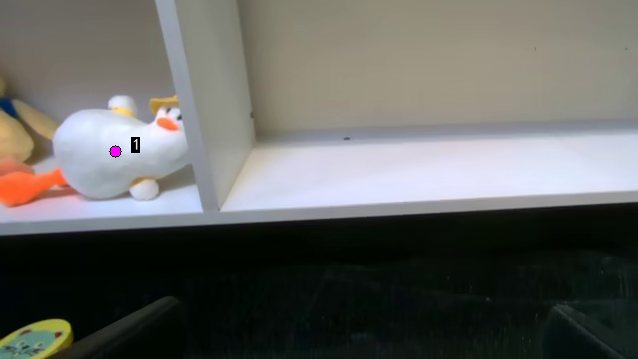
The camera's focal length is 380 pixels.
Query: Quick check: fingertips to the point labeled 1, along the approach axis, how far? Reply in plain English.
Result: 8.0 inches ahead.
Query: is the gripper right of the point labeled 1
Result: Yes
